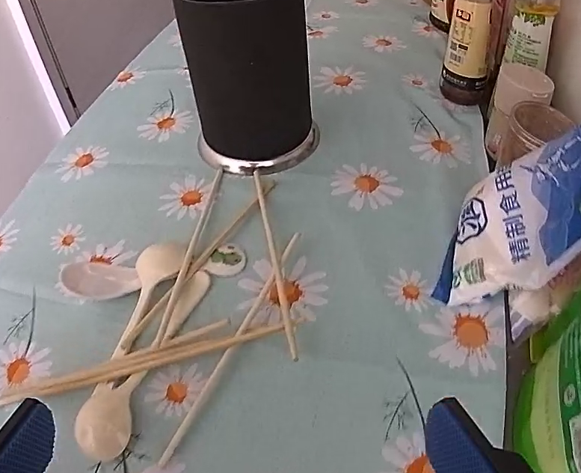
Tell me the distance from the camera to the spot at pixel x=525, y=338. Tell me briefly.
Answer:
28.3 cm from the camera.
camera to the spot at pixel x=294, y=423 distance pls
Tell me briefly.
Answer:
Depth: 26.5 cm.
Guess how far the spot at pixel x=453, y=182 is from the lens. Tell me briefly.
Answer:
I'd estimate 39.9 cm.
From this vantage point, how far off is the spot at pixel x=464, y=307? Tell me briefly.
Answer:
I'd say 31.4 cm.
